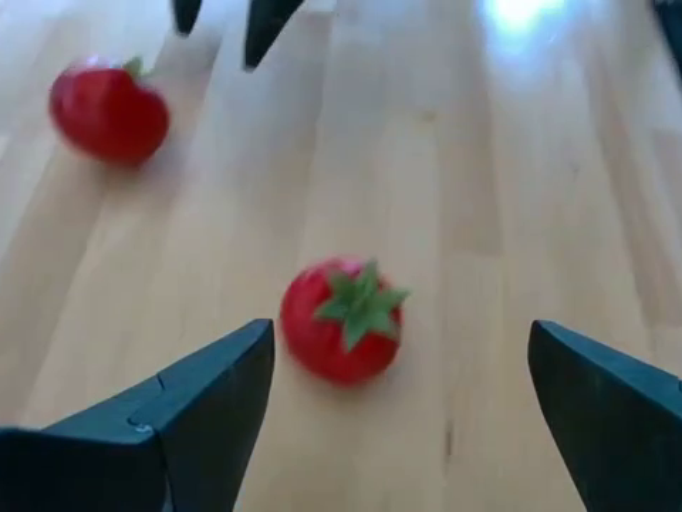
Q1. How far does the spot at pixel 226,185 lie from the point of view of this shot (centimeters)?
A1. 33.2 cm

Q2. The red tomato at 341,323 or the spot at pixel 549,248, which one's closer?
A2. the red tomato at 341,323

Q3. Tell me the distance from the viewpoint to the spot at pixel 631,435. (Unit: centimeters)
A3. 7.1 cm

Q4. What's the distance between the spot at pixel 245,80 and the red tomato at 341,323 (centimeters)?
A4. 24.1 cm

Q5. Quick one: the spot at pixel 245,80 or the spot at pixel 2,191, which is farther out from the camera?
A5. the spot at pixel 245,80

